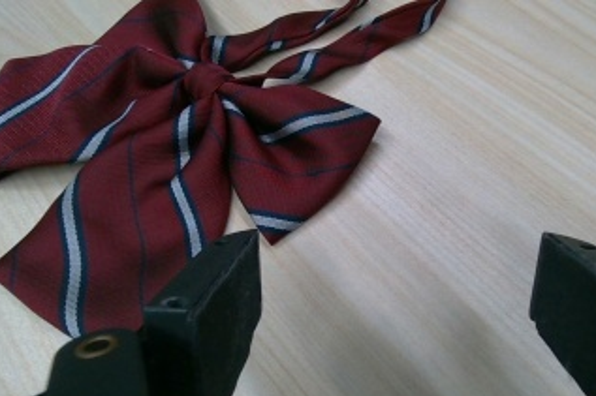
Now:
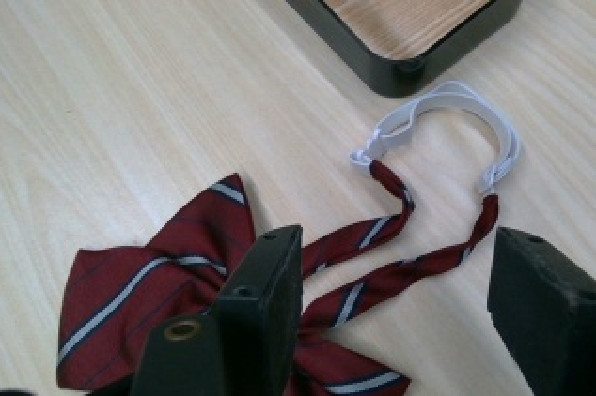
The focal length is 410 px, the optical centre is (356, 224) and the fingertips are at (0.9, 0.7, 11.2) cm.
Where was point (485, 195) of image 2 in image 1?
out of view
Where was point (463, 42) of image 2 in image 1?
out of view
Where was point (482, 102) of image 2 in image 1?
out of view
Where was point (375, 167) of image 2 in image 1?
out of view
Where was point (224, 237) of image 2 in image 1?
[172, 27]
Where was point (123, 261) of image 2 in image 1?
[59, 58]
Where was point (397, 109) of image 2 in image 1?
out of view
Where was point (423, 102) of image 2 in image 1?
out of view
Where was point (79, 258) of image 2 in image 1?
[9, 65]
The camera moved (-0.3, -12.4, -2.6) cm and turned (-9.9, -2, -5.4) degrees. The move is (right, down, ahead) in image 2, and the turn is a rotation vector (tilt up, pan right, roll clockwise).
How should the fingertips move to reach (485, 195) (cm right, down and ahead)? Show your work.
In image 1: out of view, so can't triangulate
Depth by eye ≈ 18.7 cm
Right of the camera = (x - centre x) · depth / focal length = (485 - 356) · 18.7 / 410 = 5.9 cm
Down from the camera = (y - centre y) · depth / focal length = (195 - 224) · 18.7 / 410 = -1.3 cm
From the fingertips = (right, down, depth) - fingertips = (5.9, -1.3, 18.7) - (0.9, 0.7, 11.2) = (5.0, -2.0, 7.5) cm
Between the fingers? no
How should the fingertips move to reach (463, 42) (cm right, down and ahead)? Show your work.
In image 1: out of view, so can't triangulate
Depth by eye ≈ 19.0 cm
Right of the camera = (x - centre x) · depth / focal length = (463 - 356) · 19.0 / 410 = 5.0 cm
Down from the camera = (y - centre y) · depth / focal length = (42 - 224) · 19.0 / 410 = -8.4 cm
From the fingertips = (right, down, depth) - fingertips = (5.0, -8.4, 19.0) - (0.9, 0.7, 11.2) = (4.1, -9.1, 7.8) cm
Between the fingers? no
